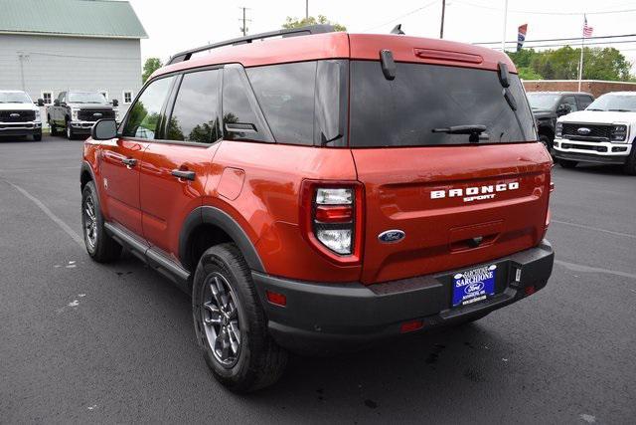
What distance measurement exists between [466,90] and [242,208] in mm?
1352

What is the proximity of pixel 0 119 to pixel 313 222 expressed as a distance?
72.9 ft

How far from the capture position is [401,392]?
3084mm

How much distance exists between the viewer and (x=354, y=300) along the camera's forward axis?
2439 mm

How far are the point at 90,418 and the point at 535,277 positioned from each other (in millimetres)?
2515

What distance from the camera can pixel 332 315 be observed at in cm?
246

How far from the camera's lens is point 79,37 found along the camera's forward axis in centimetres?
3925

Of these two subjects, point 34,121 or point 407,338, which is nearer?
point 407,338

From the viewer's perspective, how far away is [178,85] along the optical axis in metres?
3.81

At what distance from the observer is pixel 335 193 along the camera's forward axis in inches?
94.2

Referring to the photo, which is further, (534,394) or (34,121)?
(34,121)

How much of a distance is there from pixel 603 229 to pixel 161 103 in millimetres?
5963

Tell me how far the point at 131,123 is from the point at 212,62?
1.38 metres

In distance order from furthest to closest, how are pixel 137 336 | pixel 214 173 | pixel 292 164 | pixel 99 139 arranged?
pixel 99 139 → pixel 137 336 → pixel 214 173 → pixel 292 164

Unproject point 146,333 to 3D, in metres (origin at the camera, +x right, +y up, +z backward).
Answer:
(-1.20, -0.85, -3.81)

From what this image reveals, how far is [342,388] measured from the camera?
3.12 meters

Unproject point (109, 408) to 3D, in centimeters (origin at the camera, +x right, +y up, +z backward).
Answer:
(-110, -103, -288)

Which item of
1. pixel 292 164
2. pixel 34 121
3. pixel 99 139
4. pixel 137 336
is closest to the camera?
pixel 292 164

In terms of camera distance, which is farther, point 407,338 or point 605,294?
point 605,294

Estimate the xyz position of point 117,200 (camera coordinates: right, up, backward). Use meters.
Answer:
(-1.67, 0.10, -4.56)

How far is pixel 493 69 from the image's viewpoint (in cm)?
313

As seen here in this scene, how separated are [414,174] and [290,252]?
68cm

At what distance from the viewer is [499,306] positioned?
2982mm
